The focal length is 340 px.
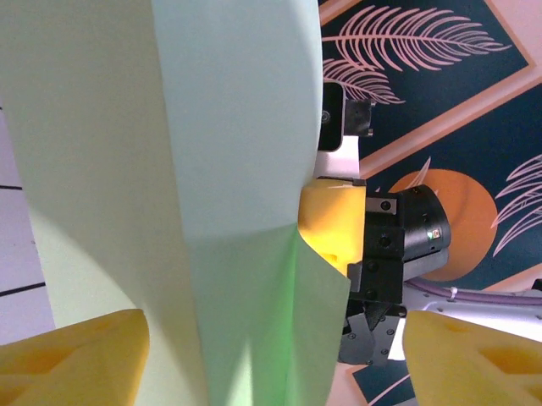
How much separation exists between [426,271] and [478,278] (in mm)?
479

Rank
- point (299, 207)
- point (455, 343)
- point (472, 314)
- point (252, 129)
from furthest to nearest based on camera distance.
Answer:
point (472, 314), point (299, 207), point (252, 129), point (455, 343)

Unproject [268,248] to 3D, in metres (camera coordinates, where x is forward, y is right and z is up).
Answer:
(0.118, 0.000, -0.015)

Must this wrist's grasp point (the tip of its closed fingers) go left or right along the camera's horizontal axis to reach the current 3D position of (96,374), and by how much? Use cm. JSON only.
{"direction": "left", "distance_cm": 3.6}

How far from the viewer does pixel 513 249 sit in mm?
638

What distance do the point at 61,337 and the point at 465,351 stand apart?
3.42 inches

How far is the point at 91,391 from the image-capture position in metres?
0.065

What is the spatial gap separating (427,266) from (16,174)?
1.289ft

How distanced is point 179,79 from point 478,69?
76.6 centimetres

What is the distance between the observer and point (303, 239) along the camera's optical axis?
0.127 metres

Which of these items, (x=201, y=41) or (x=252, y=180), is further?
(x=252, y=180)

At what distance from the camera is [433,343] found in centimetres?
7.7

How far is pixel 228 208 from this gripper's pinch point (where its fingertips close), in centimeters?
3.6

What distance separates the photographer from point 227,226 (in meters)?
0.101

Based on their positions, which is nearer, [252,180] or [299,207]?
[252,180]

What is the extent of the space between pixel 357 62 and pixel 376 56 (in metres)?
0.040

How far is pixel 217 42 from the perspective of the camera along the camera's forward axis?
0.296 feet

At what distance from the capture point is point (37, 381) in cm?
5.9

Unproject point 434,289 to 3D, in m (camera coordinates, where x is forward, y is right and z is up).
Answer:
(0.322, 0.159, -0.082)

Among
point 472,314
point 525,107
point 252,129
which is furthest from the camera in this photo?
point 525,107

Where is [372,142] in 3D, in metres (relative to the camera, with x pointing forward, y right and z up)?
(0.717, 0.220, 0.134)

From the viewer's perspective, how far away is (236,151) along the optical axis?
100 millimetres

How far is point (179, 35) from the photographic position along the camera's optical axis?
8.2cm

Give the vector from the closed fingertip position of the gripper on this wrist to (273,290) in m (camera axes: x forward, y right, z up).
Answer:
(0.028, 0.000, 0.003)

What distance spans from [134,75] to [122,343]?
0.215ft

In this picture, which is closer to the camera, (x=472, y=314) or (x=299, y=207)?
(x=299, y=207)

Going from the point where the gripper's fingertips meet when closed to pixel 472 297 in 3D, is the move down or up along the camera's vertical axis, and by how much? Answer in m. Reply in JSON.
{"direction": "down", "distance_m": 0.055}
